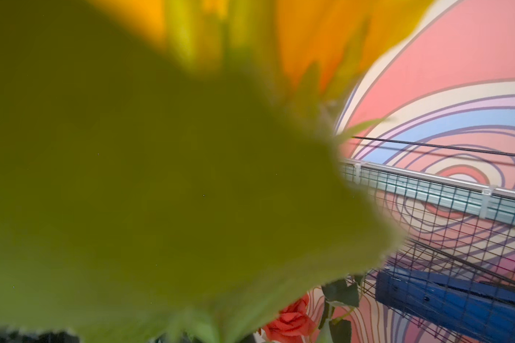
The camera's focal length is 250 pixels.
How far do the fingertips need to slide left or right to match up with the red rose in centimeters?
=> 6.8 cm right
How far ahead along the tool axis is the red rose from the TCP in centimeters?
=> about 9.6 cm
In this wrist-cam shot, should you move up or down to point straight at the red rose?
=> down
